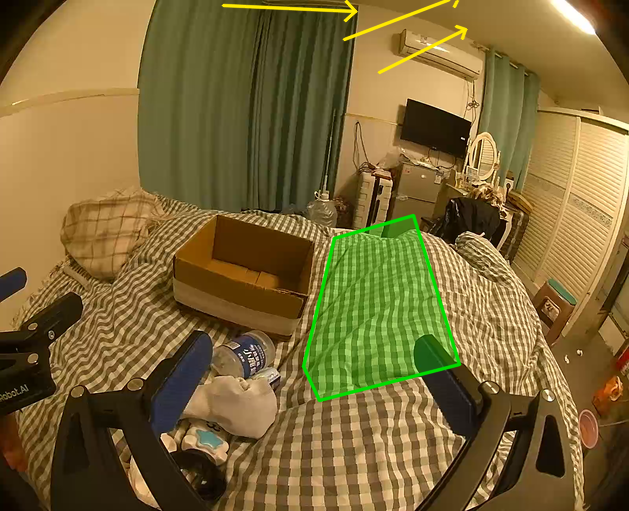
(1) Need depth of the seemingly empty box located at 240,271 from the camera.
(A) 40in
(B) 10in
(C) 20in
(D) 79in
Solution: (C) 20in
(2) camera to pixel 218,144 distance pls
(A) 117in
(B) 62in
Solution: (B) 62in
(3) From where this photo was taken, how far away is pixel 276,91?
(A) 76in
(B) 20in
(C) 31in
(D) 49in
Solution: (A) 76in
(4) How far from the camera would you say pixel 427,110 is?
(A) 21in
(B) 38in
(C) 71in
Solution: (C) 71in
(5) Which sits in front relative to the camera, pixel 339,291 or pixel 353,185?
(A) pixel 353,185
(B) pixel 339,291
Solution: (B) pixel 339,291
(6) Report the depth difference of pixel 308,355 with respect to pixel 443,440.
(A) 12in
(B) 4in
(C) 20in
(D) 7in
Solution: (D) 7in
